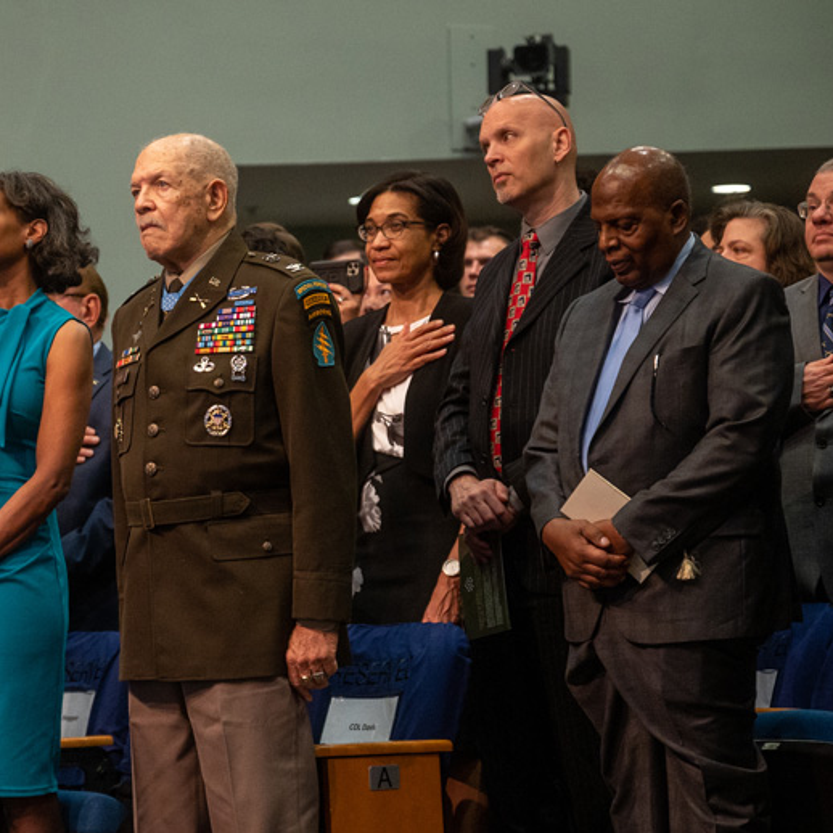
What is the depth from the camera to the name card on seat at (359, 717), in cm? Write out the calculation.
Edges: (324, 720), (394, 719)
Real size parallel to the image plane ≈ 14.6 cm
Apparent size = √((394 - 324)² + (720 - 719)²) = 70 px
Focal length ≈ 4120 px
Depth = focal length × real size / apparent size = 4120 × 14.6 / 70 = 859.3 cm
